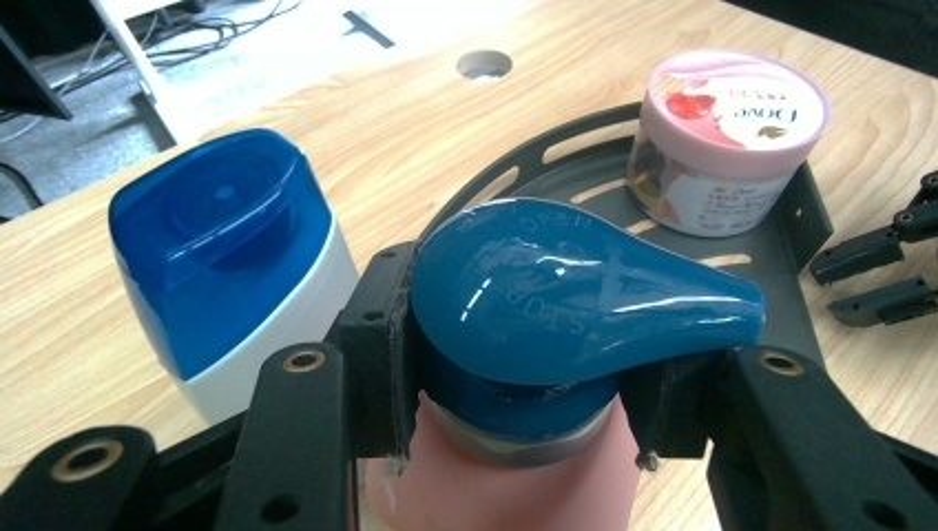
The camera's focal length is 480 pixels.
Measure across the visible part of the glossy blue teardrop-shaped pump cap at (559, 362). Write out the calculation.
True size ~ 4.0 cm
Edges: (528, 436), (617, 229)
Apparent size = sqrt((617 - 528)**2 + (436 - 229)**2) = 225 px
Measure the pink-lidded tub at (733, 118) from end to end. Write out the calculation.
True size ~ 11.3 cm
Edges: (702, 234), (751, 53)
Apparent size = sqrt((751 - 702)**2 + (234 - 53)**2) = 188 px
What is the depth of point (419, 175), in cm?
34.4
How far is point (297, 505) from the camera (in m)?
0.05
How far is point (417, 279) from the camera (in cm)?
8.4
